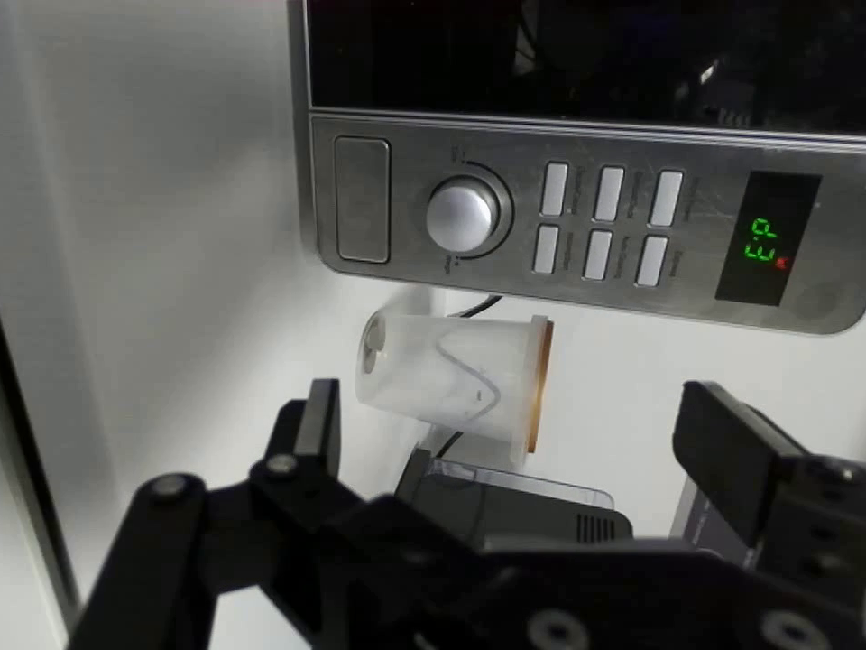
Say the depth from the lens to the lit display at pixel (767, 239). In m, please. Around 0.251 m
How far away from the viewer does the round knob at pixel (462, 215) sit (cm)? Around 27.1 cm
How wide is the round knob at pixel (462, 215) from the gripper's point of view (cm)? Around 3.1 cm
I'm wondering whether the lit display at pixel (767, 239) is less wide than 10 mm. Nope
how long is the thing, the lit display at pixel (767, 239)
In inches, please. Around 2.0 in
